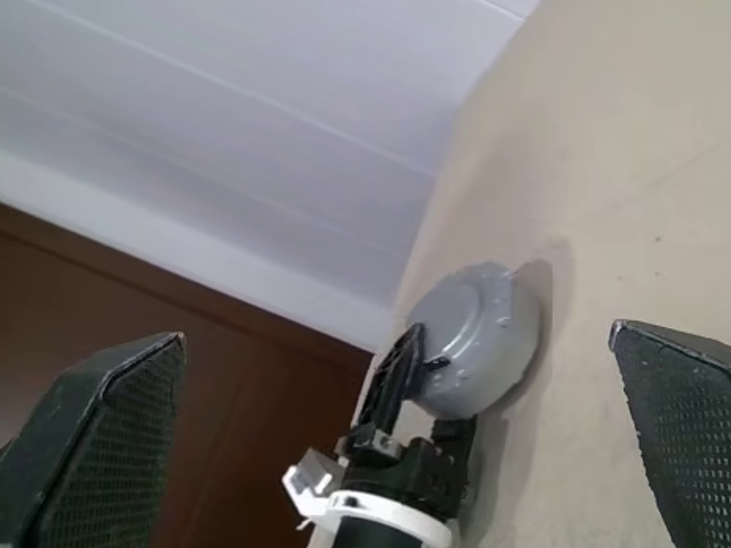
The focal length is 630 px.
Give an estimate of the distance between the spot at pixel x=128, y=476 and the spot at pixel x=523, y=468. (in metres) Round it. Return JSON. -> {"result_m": 0.25}
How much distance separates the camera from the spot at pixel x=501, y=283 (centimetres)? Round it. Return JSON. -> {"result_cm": 34}
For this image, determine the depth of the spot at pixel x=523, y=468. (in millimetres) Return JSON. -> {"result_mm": 288}
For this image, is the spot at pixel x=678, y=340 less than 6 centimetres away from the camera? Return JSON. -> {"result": false}
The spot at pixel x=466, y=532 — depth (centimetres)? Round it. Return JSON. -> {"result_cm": 32}
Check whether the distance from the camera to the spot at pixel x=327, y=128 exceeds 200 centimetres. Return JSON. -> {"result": false}
